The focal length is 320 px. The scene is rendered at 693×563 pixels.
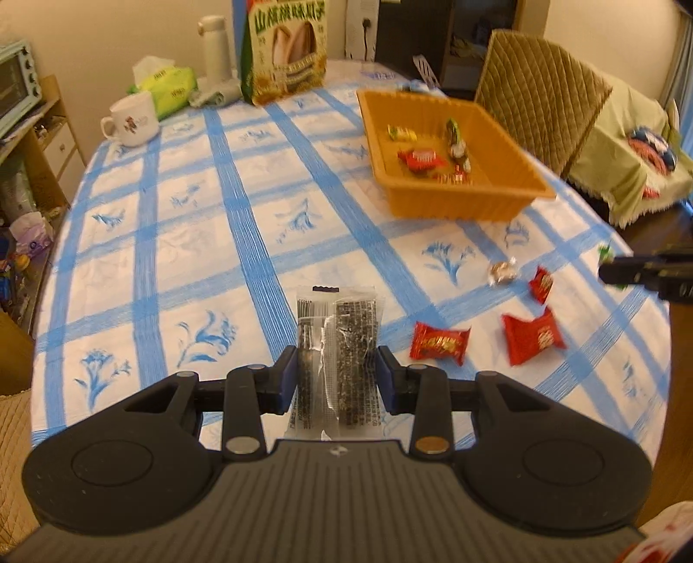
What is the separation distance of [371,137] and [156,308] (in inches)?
11.57

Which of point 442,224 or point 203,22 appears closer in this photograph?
point 442,224

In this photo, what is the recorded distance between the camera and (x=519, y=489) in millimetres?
42

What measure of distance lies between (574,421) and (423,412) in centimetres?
4.0

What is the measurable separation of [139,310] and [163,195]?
0.181m

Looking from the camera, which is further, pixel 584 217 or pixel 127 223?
pixel 584 217

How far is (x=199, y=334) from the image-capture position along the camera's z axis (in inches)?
10.07

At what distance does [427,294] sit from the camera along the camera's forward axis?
291 mm

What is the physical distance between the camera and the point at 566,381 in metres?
0.232

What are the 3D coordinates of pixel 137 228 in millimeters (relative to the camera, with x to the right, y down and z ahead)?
(-244, -56, 337)

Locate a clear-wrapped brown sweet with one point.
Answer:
(503, 272)

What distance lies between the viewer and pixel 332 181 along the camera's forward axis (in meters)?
0.396

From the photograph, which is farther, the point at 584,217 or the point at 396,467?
the point at 584,217

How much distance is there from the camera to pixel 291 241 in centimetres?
32.8

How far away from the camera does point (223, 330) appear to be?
0.260 m

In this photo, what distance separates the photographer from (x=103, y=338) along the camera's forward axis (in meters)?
0.244

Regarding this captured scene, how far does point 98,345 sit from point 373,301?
0.263 metres

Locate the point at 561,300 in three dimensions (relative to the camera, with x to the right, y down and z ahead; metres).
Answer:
(0.244, 0.029, 0.290)
